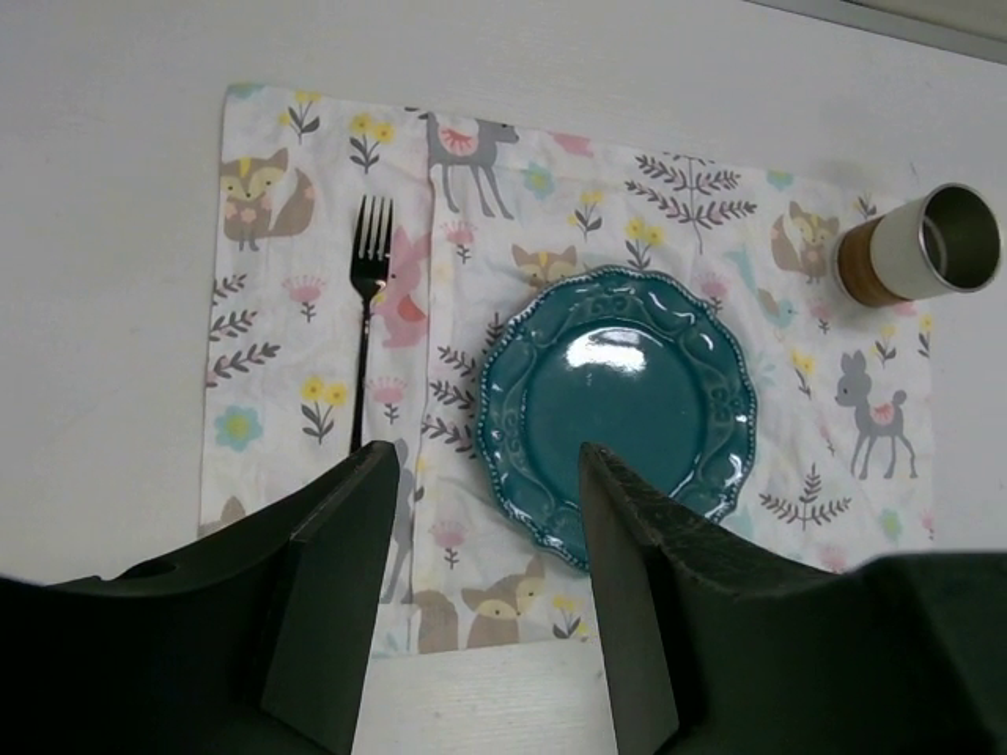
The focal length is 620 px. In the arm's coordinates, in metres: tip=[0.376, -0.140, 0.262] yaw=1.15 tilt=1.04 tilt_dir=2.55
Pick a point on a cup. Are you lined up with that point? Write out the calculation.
Cup: at (921, 243)
Where the gripper would land if lowered vertically: (389, 460)
Gap right in the image: about 0.343 m
Gap up in the image: about 0.145 m
Image right, in the arm's axes = (cos(yaw), sin(yaw)) = (cos(1.15), sin(1.15)) = (0.408, 0.913)
Image up, in the arm's axes = (-sin(yaw), cos(yaw)) = (-0.913, 0.408)
Move = gap right * image right + gap up * image up = 0.343 * (0.408, 0.913) + 0.145 * (-0.913, 0.408) = (0.008, 0.372) m
New position = tip + move = (0.376, -0.140) + (0.008, 0.372) = (0.384, 0.232) m
Distance to move = sqrt(0.008^2 + 0.372^2) = 0.372 m
Lined up (within 0.02 m)? 0.372 >= 0.02, so no
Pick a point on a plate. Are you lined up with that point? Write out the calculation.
Plate: at (619, 412)
Where the gripper would land if lowered vertically: (389, 460)
Gap right in the image: about 0.154 m
Gap up in the image: about 0.032 m
Image right, in the arm's axes = (cos(yaw), sin(yaw)) = (cos(1.15), sin(1.15)) = (0.408, 0.913)
Image up, in the arm's axes = (-sin(yaw), cos(yaw)) = (-0.913, 0.408)
Move = gap right * image right + gap up * image up = 0.154 * (0.408, 0.913) + 0.032 * (-0.913, 0.408) = (0.034, 0.154) m
New position = tip + move = (0.376, -0.140) + (0.034, 0.154) = (0.410, 0.014) m
Distance to move = sqrt(0.034^2 + 0.154^2) = 0.158 m
Lined up (within 0.02 m)? 0.158 >= 0.02, so no
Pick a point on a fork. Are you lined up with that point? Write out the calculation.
Fork: at (367, 315)
Where the gripper would land if lowered vertically: (389, 460)
Gap right in the image: about -0.016 m
Gap up in the image: about 0.090 m
Image right, in the arm's axes = (cos(yaw), sin(yaw)) = (cos(1.15), sin(1.15)) = (0.408, 0.913)
Image up, in the arm's axes = (-sin(yaw), cos(yaw)) = (-0.913, 0.408)
Move = gap right * image right + gap up * image up = -0.016 * (0.408, 0.913) + 0.090 * (-0.913, 0.408) = (-0.089, 0.022) m
New position = tip + move = (0.376, -0.140) + (-0.089, 0.022) = (0.287, -0.118) m
Distance to move = sqrt((-0.089)^2 + 0.022^2) = 0.092 m
Lined up (within 0.02 m)? 0.092 >= 0.02, so no
